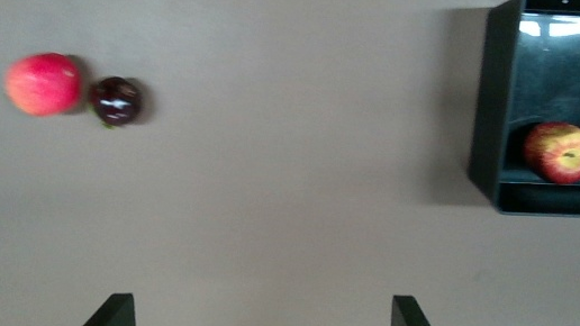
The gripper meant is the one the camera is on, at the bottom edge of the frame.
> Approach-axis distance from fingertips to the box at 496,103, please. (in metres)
0.333 m forward.
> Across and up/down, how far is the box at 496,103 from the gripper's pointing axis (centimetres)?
Go 24.1 cm right and 8.9 cm up.
